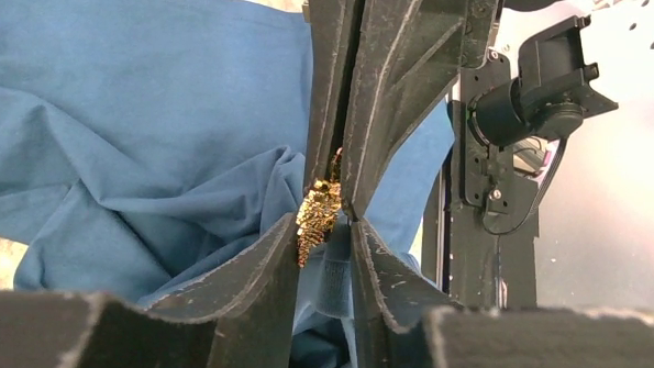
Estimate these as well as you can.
(1) How far forward until the jaws are level with the garment seen at column 152, row 100 (meters)? Answer in a sentence.
Solution: The garment seen at column 152, row 100 is 0.170 meters ahead.
(2) Where does the garment seen at column 152, row 100 sit laterally compared with the fingertips (meters)? Tell me briefly.
Solution: 0.143 meters to the left.
